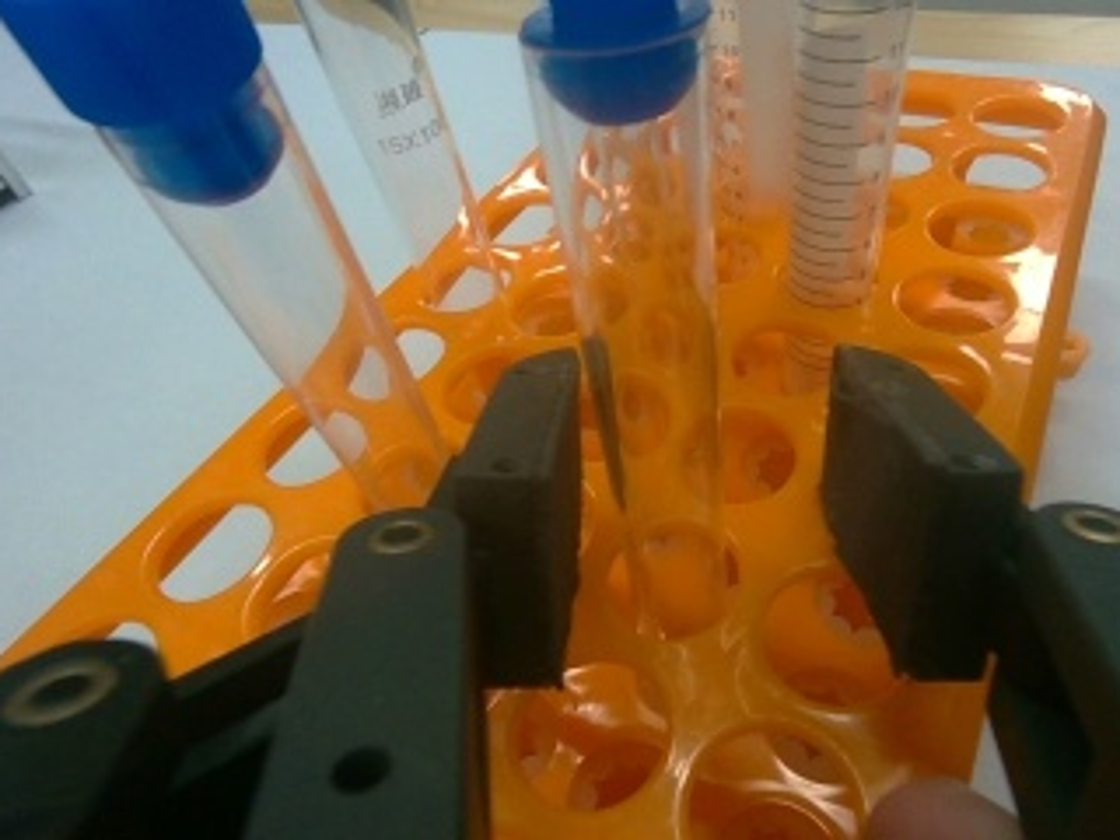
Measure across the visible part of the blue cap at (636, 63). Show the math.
Actual span ~ 1.1 cm
Edge pixels: (540, 63), (694, 63)
Apparent span = 694 - 540 = 154 px
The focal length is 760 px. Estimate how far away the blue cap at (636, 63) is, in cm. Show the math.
Depth = focal length * actual span / apparent span = 760 * 1.1 / 154 = 5.4 cm
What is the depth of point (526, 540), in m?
0.072
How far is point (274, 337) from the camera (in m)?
0.080
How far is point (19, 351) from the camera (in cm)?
23.8
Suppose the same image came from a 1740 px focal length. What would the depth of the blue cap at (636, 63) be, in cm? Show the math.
Depth = focal length * actual span / apparent span = 1740 * 1.1 / 154 = 12.4 cm
